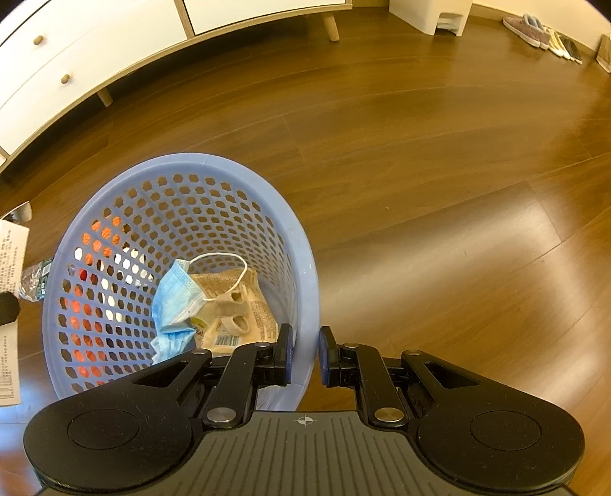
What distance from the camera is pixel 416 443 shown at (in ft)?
0.16

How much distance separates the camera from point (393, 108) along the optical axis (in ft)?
1.61

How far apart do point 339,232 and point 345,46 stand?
556 millimetres

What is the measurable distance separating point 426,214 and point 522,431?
413 mm

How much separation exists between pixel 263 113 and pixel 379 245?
344 millimetres

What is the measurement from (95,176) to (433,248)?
694 mm

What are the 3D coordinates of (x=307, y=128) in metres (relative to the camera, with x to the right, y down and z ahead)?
(0.003, -0.248, 0.480)

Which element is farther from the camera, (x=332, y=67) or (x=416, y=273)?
(x=332, y=67)

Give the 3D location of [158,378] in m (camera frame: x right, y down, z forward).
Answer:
(-0.045, 0.035, 0.073)

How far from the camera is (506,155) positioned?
450mm

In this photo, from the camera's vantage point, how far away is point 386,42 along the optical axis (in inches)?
23.22

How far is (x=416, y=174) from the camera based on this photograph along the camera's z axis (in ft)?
1.44

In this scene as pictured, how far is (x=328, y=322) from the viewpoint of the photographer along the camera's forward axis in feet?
1.22

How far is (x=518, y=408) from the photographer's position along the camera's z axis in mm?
50

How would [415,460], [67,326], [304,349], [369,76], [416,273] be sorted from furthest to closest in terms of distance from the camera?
1. [369,76]
2. [416,273]
3. [67,326]
4. [304,349]
5. [415,460]

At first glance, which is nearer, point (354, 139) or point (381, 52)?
point (354, 139)

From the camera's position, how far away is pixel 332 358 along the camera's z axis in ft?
0.30

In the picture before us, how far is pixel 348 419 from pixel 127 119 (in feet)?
2.55

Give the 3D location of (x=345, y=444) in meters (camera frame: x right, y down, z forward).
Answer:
(0.008, 0.038, 0.050)

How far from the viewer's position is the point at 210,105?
1.713 ft

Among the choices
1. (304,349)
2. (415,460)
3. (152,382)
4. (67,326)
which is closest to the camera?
(415,460)

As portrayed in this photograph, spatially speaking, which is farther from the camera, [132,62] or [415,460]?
[132,62]

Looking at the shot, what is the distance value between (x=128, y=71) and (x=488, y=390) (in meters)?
0.77
